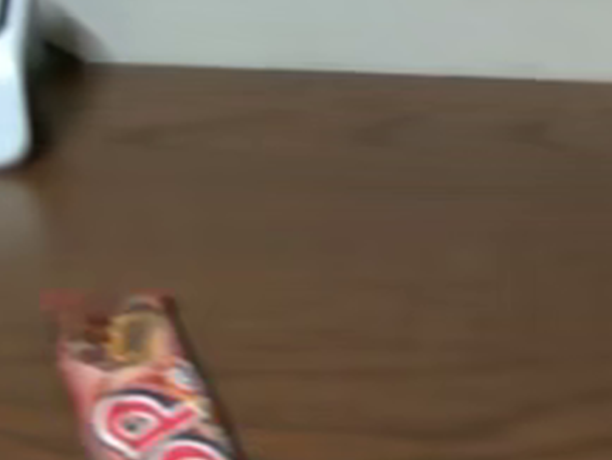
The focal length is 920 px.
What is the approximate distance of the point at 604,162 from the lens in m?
0.50

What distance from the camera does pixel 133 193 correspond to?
0.48m

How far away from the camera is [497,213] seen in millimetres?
459

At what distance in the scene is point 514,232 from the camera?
0.44 m

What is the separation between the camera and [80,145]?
52.8 cm

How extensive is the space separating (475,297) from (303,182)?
0.13m

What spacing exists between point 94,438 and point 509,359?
0.16 meters

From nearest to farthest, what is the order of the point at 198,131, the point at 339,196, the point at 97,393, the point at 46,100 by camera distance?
the point at 97,393, the point at 339,196, the point at 198,131, the point at 46,100

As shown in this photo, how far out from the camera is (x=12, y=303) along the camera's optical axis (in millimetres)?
407

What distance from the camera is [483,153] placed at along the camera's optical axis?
513mm

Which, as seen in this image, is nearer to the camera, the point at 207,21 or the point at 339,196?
the point at 339,196

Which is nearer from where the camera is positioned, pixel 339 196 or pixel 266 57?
pixel 339 196

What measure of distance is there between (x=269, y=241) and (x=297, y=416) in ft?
0.38

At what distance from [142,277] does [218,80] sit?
0.697ft

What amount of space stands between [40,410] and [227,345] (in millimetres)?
73

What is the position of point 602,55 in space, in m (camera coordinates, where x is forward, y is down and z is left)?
(0.584, -0.116, -0.197)

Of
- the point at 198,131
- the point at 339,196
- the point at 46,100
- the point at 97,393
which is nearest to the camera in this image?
the point at 97,393

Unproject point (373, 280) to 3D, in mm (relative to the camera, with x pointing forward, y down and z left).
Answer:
(413, 23, -32)

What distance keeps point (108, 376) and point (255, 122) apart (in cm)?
24.3

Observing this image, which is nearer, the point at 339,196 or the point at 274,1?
the point at 339,196

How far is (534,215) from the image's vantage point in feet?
1.50

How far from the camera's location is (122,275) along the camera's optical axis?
423 millimetres

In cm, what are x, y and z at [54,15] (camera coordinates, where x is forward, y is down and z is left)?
(60.8, -13.7, 15.7)
